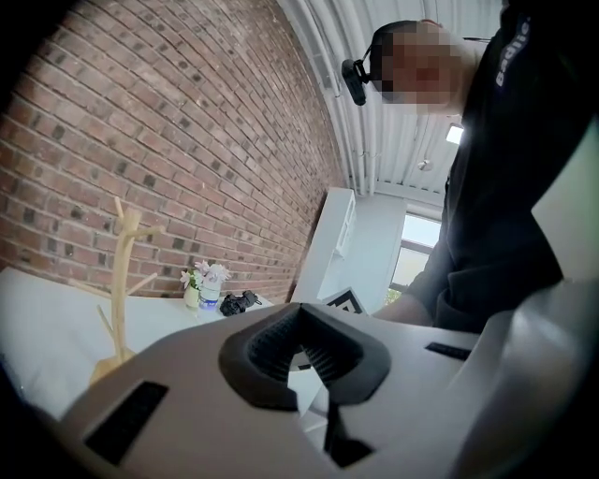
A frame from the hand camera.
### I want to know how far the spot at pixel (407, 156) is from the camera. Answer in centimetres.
172.5

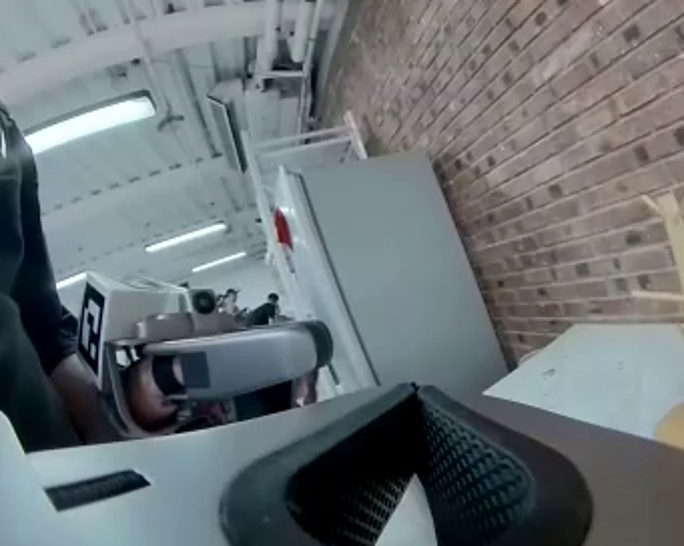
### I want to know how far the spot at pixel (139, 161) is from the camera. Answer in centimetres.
280.9

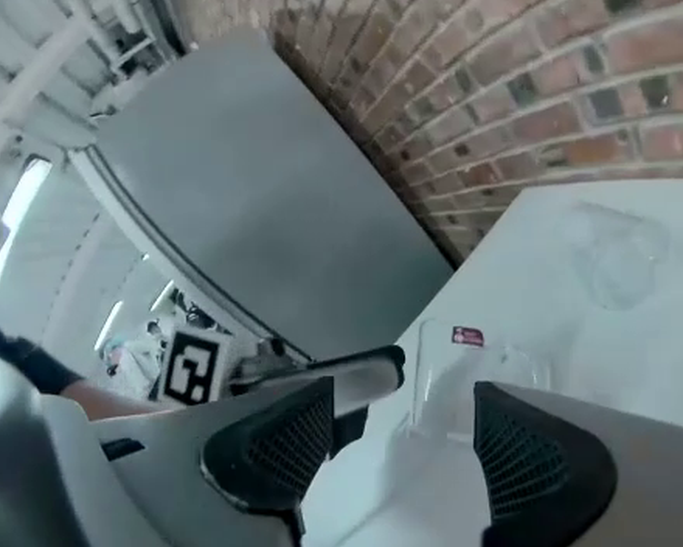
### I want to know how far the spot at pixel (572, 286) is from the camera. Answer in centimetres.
16.5

